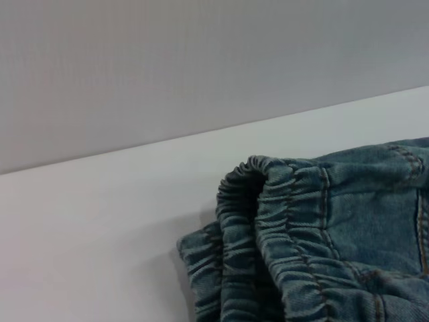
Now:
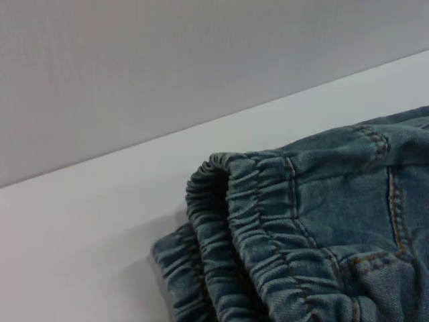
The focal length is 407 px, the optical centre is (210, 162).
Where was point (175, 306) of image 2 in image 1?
[196, 304]
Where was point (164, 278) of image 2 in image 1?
[189, 275]
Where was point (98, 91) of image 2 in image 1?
[138, 85]
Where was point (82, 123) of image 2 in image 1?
[118, 114]
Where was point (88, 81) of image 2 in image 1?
[131, 74]
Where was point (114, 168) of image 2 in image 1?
[144, 162]
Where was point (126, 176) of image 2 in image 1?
[154, 171]
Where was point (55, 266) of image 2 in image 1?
[80, 252]
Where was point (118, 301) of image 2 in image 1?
[139, 293]
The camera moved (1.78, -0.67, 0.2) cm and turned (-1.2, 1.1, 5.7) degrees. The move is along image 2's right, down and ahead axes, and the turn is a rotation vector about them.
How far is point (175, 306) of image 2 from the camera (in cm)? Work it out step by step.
In image 1: (196, 304)
Lens distortion: small
Corrected for the turn = (196, 304) rotated by (1.2, -1.1, -5.7) degrees = (202, 296)
Shift in x = 202 − 175 = 27 px
Pixels from centre = 202 − 210 = -8 px
Depth = (focal length × move right − pixels from centre × move ahead) ÷ shift = (407 × 1.78 − (-8) × 0.2) ÷ 27 = (724.46 − (-1.6)) ÷ 27 = 726.06 ÷ 27 = 26.9 cm
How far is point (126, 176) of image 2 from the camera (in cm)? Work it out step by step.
In image 1: (154, 171)
Lens distortion: small
Corrected for the turn = (154, 171) rotated by (1.2, -1.1, -5.7) degrees = (147, 168)
Shift in x = 147 − 126 = 21 px
Pixels from centre = 147 − 210 = -63 px
Depth = (focal length × move right − pixels from centre × move ahead) ÷ shift = (407 × 1.78 − (-63) × 0.2) ÷ 21 = (724.46 − (-12.6)) ÷ 21 = 737.06 ÷ 21 = 35.1 cm
